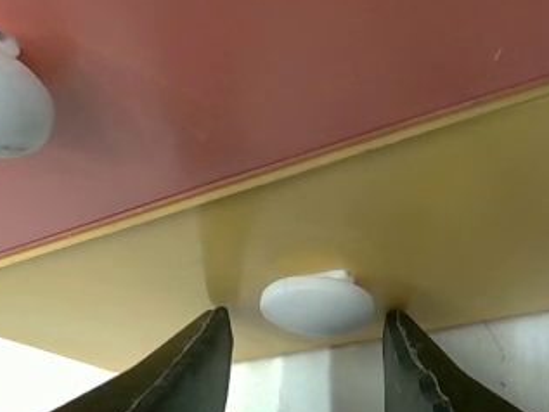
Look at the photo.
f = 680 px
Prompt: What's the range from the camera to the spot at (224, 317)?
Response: Approximately 136 mm

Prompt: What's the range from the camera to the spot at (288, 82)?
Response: Approximately 77 mm

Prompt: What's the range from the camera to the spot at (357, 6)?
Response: Approximately 66 mm

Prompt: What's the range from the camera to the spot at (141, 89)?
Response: Approximately 80 mm

